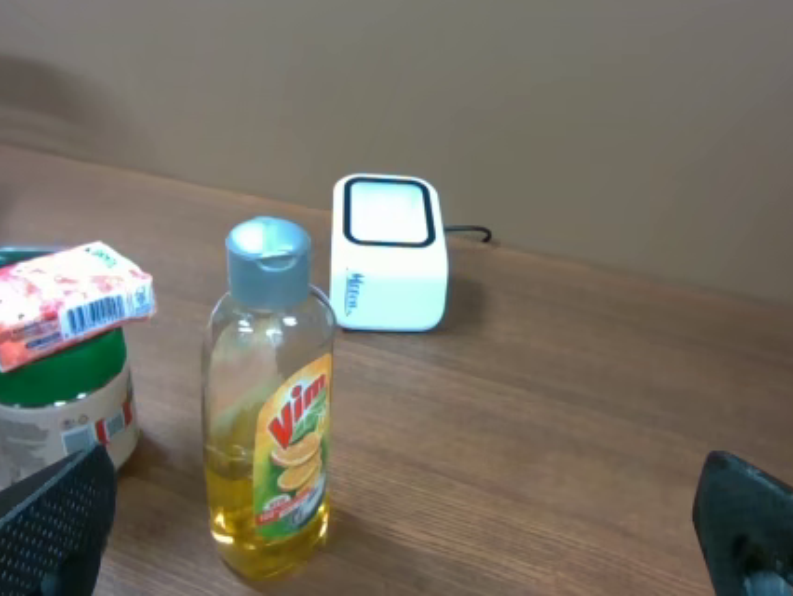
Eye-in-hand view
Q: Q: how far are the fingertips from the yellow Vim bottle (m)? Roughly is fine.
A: About 0.15 m from the yellow Vim bottle.
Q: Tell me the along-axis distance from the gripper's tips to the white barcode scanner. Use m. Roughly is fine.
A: 0.35 m ahead.
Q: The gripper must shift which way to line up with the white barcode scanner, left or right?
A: Left, judging by the image.
